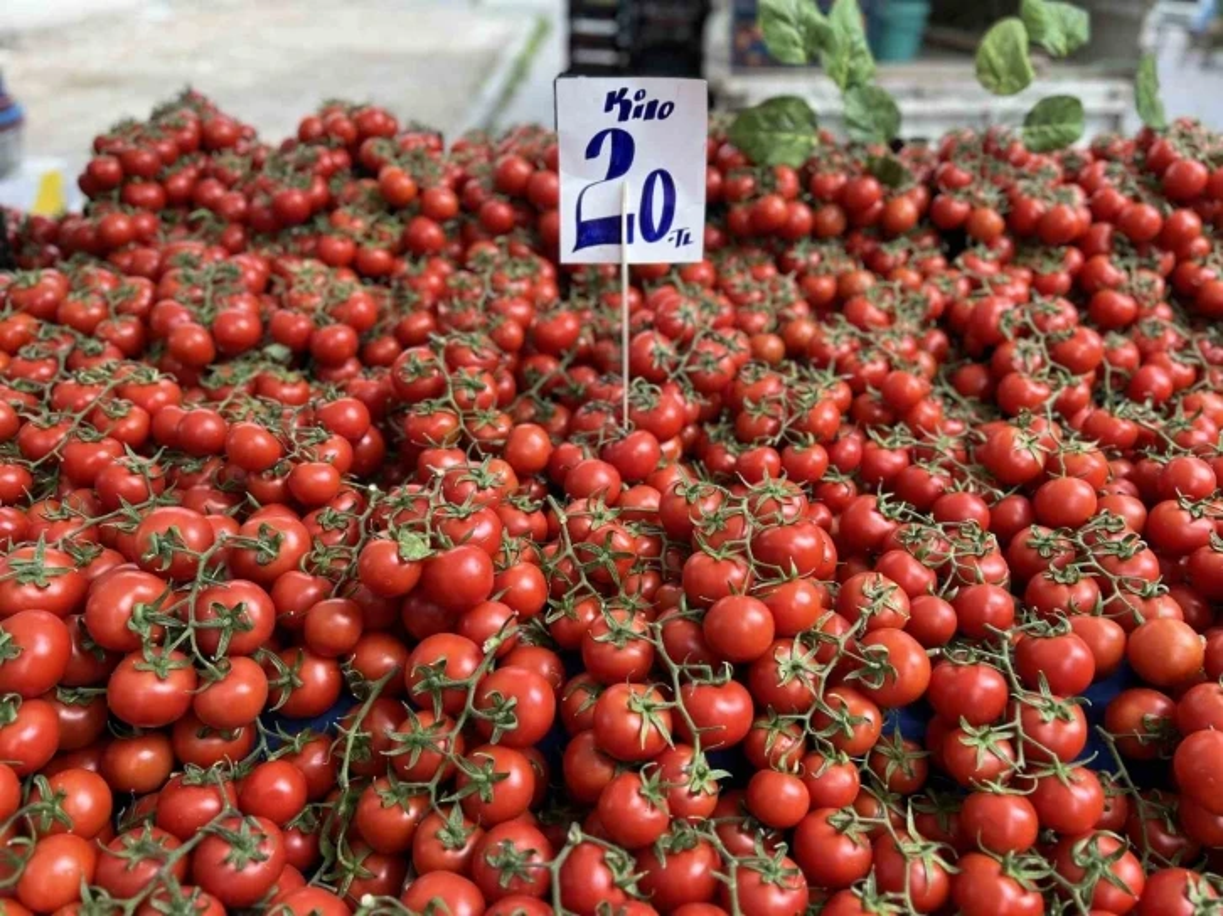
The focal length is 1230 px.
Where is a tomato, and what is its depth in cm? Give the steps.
Position in the image: (1100, 864)
Edge pixels: (1062, 841), (1139, 896)
Apparent size = sqrt((1139 - 1062)^2 + (896 - 841)^2) = 95 px
Real size: about 4.8 cm
Depth = focal length * real size / apparent size = 1230 * 4.8 / 95 = 62.1 cm
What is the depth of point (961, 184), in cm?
106.8
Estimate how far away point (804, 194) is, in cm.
106.9
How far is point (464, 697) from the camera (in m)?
0.643
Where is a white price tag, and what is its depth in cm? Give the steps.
Position in the image: (635, 160)
Edge pixels: (630, 78), (632, 263)
Apparent size = sqrt((632 - 630)^2 + (263 - 78)^2) = 185 px
Real size: about 12.4 cm
Depth = focal length * real size / apparent size = 1230 * 12.4 / 185 = 82.4 cm
